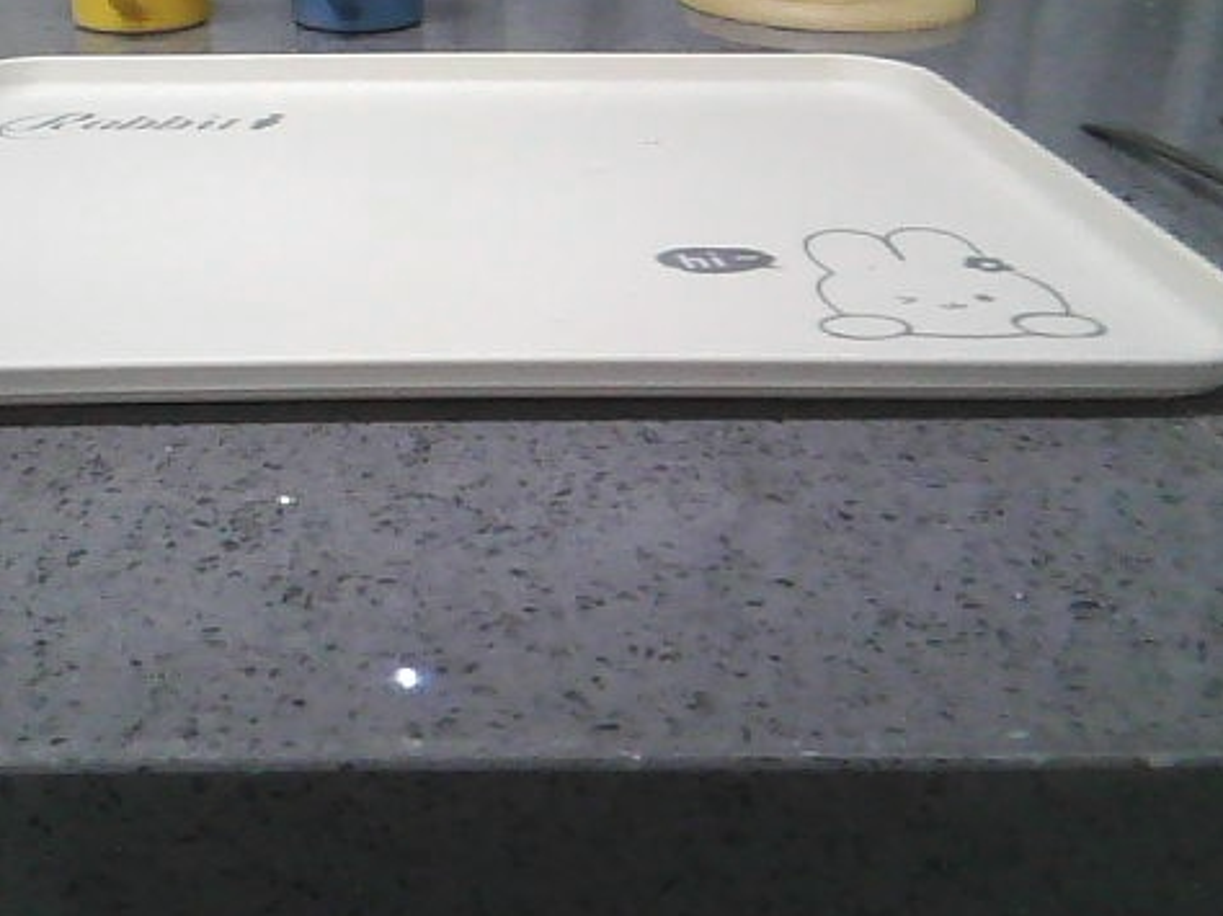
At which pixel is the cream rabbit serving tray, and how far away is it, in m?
(1033, 264), 0.347 m
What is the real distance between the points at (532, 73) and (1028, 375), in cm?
27.6
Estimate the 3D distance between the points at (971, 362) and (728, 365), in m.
0.05
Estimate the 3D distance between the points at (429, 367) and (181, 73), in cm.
27.9
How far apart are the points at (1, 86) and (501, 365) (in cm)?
31.3
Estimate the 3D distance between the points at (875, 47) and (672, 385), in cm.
41.1
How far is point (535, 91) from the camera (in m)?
0.51
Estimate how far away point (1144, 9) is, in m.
0.85
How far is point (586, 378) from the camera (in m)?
0.27
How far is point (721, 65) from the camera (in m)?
0.51
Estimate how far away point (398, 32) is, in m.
0.62
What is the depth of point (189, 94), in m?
0.50
